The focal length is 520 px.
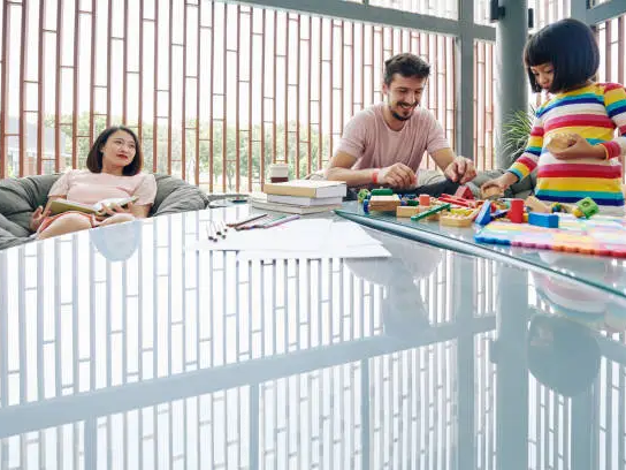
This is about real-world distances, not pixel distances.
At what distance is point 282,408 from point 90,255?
568 mm

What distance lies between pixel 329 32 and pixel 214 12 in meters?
1.13

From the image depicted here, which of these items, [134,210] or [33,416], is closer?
[33,416]

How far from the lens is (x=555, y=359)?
0.33 meters

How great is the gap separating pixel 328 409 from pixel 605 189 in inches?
61.1

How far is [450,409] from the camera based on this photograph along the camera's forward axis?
0.27 meters

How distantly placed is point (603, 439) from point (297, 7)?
4.96 metres

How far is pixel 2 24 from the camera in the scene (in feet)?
13.3

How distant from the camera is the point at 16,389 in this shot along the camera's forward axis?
29cm

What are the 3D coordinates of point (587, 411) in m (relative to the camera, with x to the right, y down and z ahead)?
(0.14, 0.09, 0.26)

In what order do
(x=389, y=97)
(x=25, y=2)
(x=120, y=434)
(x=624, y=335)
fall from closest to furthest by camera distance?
(x=120, y=434) < (x=624, y=335) < (x=389, y=97) < (x=25, y=2)

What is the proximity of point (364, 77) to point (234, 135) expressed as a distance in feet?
4.84

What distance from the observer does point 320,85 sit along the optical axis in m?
5.05

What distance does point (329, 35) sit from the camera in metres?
5.07

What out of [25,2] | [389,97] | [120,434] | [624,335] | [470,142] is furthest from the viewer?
[470,142]

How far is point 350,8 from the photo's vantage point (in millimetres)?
4909

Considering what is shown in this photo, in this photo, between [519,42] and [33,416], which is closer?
[33,416]

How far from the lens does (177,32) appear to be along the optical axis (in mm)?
4558

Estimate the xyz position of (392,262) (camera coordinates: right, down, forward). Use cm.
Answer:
(11, 4, 71)

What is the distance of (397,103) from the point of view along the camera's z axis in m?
2.38

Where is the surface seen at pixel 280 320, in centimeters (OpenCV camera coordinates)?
(-3, 7, 43)

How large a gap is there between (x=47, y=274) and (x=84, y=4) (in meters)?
4.47

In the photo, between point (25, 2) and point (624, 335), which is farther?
point (25, 2)
